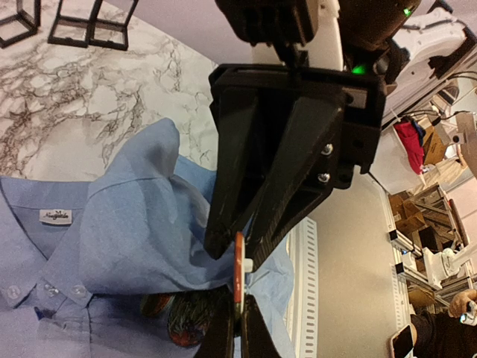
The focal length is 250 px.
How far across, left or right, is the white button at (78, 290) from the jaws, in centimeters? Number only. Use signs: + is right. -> -12.1
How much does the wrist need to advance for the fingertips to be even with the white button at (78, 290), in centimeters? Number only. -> 4.2
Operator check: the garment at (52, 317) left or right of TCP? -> left
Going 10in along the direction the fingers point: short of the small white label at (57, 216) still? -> no
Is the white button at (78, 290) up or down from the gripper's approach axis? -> down
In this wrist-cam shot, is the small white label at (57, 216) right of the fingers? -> no
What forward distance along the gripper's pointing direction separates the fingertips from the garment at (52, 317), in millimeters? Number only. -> 17
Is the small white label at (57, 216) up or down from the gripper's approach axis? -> down
